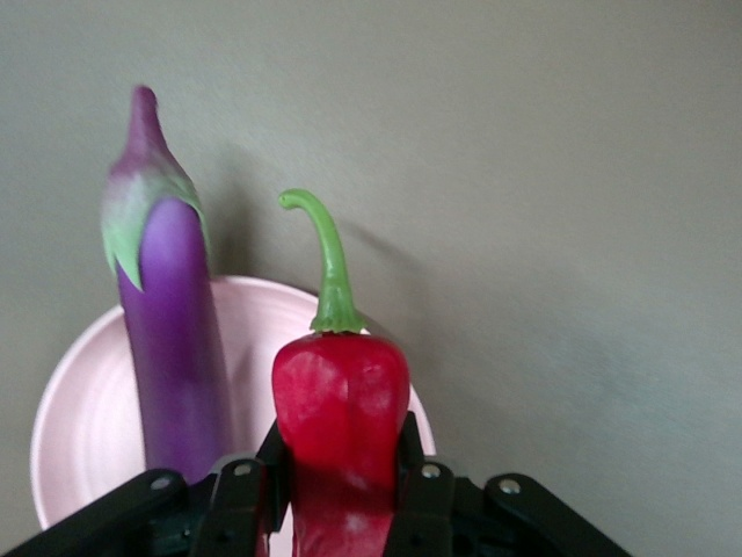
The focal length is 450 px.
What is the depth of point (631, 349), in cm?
23.4
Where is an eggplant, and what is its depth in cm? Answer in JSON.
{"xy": [175, 348], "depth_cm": 17.8}
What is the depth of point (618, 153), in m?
0.23
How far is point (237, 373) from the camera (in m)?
0.23
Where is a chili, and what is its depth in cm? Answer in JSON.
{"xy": [339, 429], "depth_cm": 12.4}
